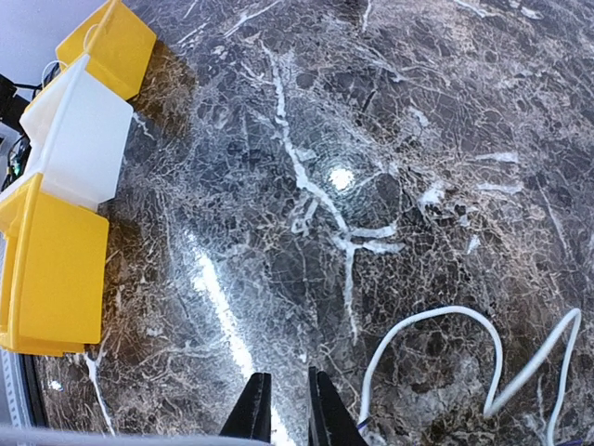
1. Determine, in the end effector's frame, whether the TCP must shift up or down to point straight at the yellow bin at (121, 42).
up
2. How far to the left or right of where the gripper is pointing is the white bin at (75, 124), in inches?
left: 6.7
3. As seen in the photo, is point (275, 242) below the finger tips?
Nope
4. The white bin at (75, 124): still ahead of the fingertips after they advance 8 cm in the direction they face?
Yep
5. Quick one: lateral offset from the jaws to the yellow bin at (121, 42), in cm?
left: 17.4
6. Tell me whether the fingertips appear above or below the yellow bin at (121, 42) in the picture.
Below
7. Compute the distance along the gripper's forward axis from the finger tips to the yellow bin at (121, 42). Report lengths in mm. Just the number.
254
